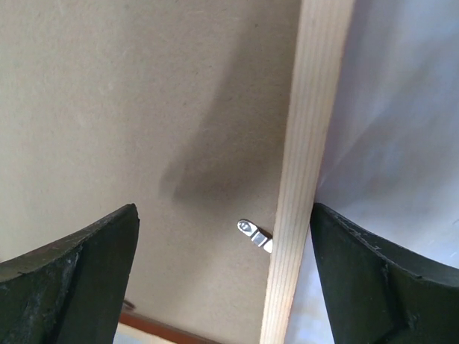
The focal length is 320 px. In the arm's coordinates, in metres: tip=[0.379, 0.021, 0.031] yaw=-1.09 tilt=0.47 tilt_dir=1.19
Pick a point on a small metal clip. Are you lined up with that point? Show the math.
Small metal clip: at (260, 237)
Spot straight below the gripper: (231, 196)
Offset right in the picture ≈ 0.016 m
Offset up in the picture ≈ -0.021 m
Picture right, in the arm's axes = (cos(yaw), sin(yaw)) = (cos(-1.09), sin(-1.09)) = (0.462, -0.887)
Picture up, in the arm's axes = (-sin(yaw), cos(yaw)) = (0.887, 0.462)
Move = offset right · picture right + offset up · picture up = 0.016 · (0.462, -0.887) + (-0.021) · (0.887, 0.462) = (-0.011, -0.024) m
Target = tip + move = (0.379, 0.021) + (-0.011, -0.024) = (0.368, -0.003) m
Length of the move = √((-0.011)² + (-0.024)²) = 0.026 m
Lined up (within 0.02 m)? 0.026 ≥ 0.02, so no
